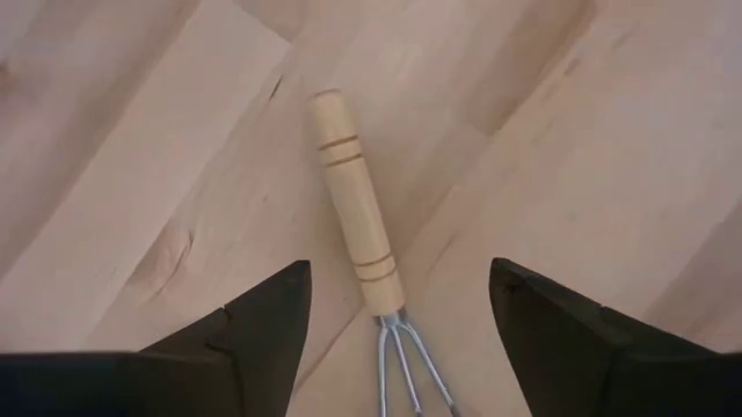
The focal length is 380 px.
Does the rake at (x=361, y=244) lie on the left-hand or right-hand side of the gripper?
left

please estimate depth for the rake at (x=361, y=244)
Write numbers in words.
six inches

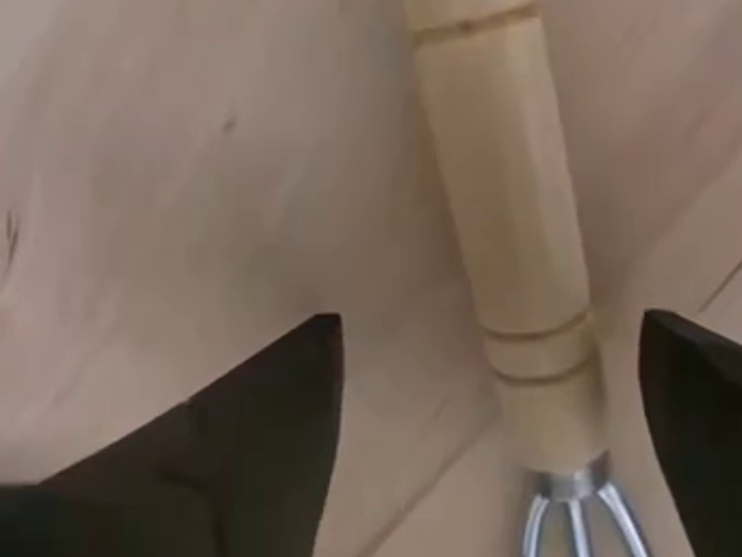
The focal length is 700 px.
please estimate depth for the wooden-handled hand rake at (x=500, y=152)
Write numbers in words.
four inches

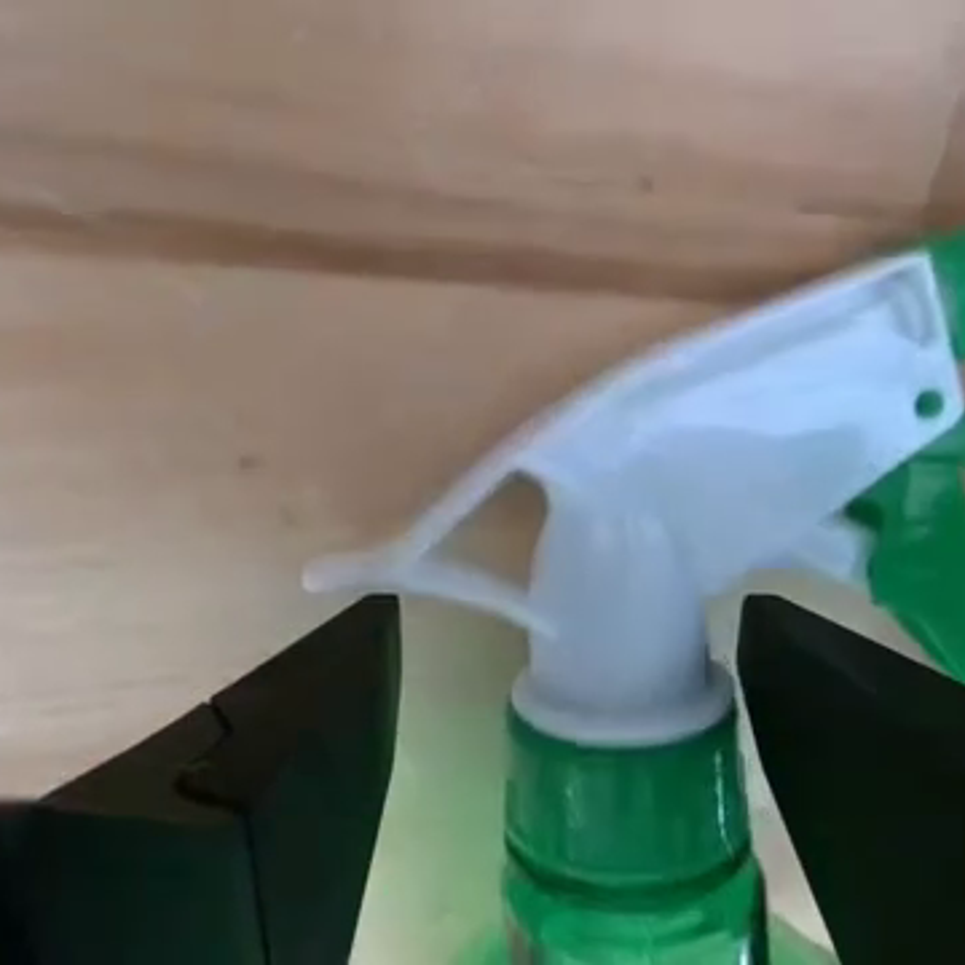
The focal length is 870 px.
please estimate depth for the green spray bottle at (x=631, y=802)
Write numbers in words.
four inches

